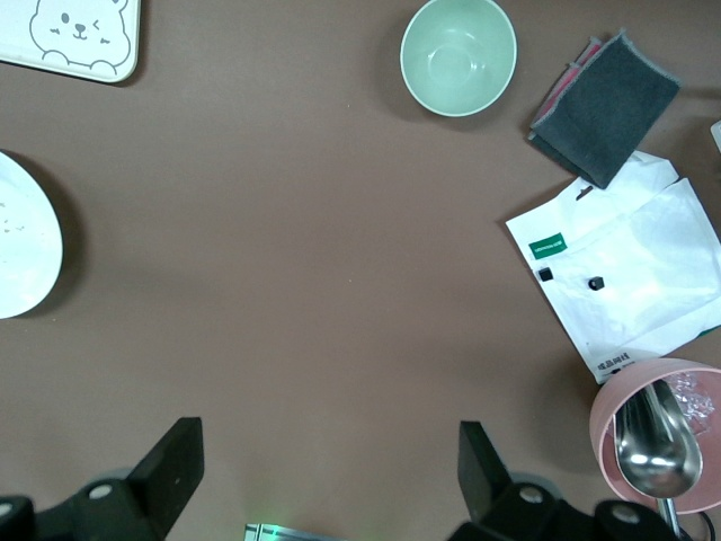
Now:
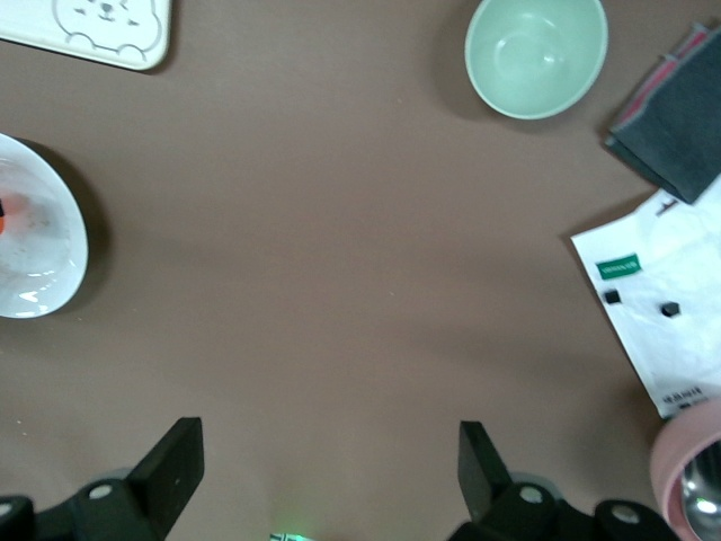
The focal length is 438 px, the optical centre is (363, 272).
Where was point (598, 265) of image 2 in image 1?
[531, 246]
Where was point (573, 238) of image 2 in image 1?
[508, 223]
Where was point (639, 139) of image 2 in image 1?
[554, 132]
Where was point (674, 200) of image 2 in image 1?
[589, 185]
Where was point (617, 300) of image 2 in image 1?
[550, 277]
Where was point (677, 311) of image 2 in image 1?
[602, 285]
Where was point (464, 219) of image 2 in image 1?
[411, 209]
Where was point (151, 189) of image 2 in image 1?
[123, 193]
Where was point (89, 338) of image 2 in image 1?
[63, 339]
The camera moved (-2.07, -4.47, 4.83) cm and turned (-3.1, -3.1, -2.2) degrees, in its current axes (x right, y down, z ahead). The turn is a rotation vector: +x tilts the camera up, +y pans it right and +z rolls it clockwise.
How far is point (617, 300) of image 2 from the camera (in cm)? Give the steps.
Same point in image 1: (550, 277)
Lens distortion: small
Without the rotation = (550, 277) rotated by (3.1, 3.1, 2.2) degrees = (579, 261)
Disparity in y = 261 - 300 = -39 px
Pixels from centre = 261 - 272 = -11 px
Depth = (focal length × move down - pixels from centre × move ahead) / disparity = (438 × (-4.47) - (-11) × 4.83) / (-39) = (-1957.86 - (-53.13)) / (-39) = -1904.73 / (-39) = 48.8 cm
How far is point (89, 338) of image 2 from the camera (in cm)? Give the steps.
Same point in image 1: (63, 339)
Lens distortion: small
Without the rotation = (63, 339) rotated by (3.1, 3.1, 2.2) degrees = (96, 302)
Disparity in y = 302 - 338 = -36 px
Pixels from centre = 302 - 272 = 30 px
Depth = (focal length × move down - pixels from centre × move ahead) / disparity = (438 × (-4.47) - 30 × 4.83) / (-36) = (-1957.86 - 144.9) / (-36) = -2102.76 / (-36) = 58.4 cm
